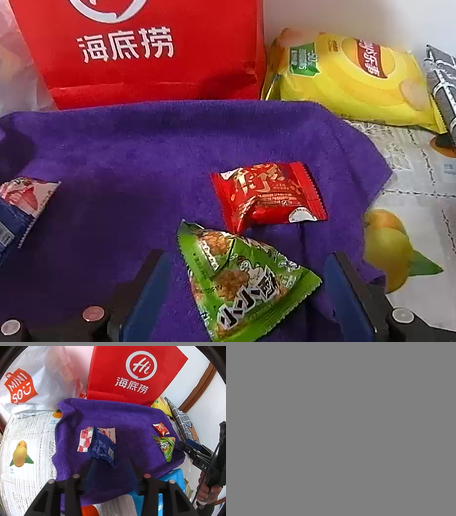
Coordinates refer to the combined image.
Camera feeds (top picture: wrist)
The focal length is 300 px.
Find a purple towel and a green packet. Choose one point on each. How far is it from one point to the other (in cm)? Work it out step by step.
Purple towel: at (145, 159), depth ≈ 24.6 cm
Green packet: at (243, 287), depth ≈ 14.4 cm
Offset across the image ≈ 11.2 cm
Depth offset = 24.6 - 14.4 = 10.2 cm
Straight-line distance = sqrt(offset across the image^2 + depth offset^2) = sqrt(11.2^2 + 10.2^2) = 15.1 cm
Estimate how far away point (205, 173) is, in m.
0.233
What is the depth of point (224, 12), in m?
0.185
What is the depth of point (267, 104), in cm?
23.7
